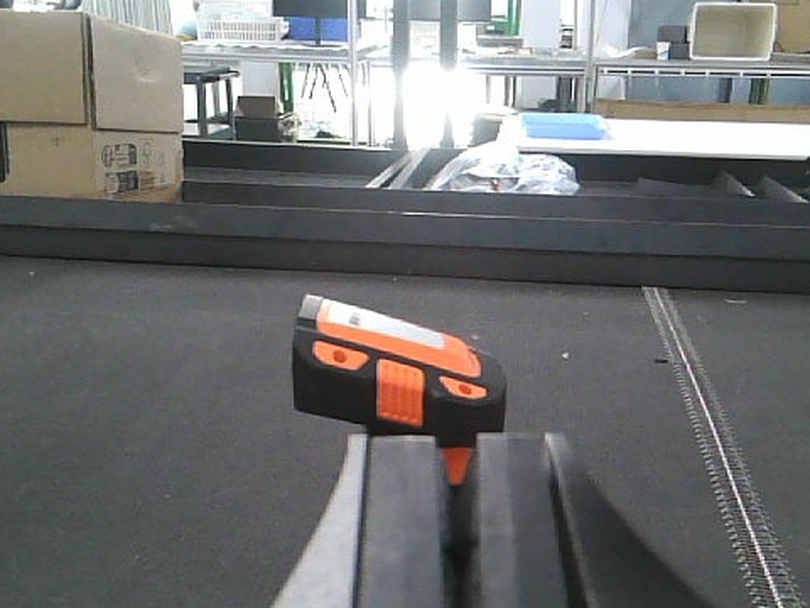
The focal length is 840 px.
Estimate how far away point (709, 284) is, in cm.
96.3
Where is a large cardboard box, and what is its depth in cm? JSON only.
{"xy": [76, 95], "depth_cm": 102.1}
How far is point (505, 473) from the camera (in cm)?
10.5
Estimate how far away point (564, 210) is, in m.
1.21
